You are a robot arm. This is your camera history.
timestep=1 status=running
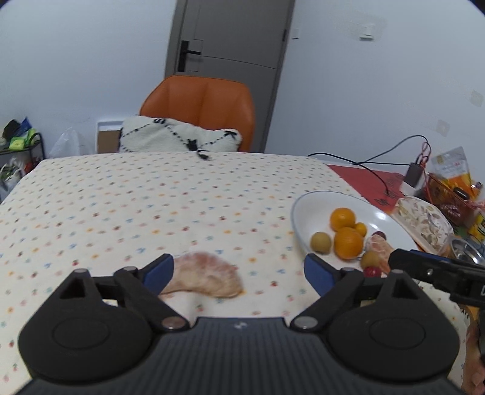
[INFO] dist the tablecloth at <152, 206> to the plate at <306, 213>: 0.221 m
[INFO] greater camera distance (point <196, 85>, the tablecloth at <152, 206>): Point <196, 85>
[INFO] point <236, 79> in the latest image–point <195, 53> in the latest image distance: 0.386 m
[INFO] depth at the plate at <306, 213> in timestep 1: 0.311 m
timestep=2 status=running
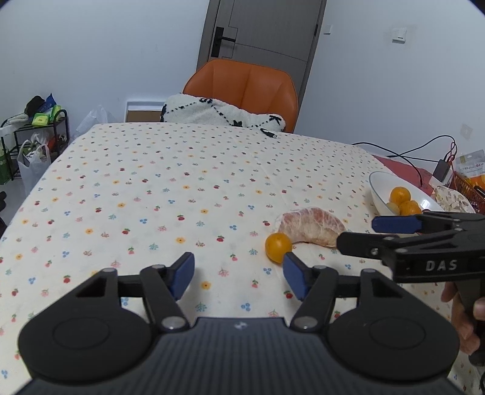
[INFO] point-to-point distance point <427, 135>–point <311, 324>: 1.139 m
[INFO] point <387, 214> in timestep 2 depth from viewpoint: 0.256 m
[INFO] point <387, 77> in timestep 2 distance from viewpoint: 0.902 m
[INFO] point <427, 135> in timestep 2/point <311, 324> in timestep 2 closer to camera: Point <311, 324> in timestep 2
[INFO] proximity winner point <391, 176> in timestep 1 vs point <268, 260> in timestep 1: Point <268, 260> in timestep 1
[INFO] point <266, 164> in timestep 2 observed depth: 0.365 m
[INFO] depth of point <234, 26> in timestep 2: 1.267 m
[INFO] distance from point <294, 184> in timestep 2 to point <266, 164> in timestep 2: 0.064 m
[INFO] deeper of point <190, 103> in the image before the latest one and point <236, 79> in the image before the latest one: Point <236, 79> in the image before the latest one
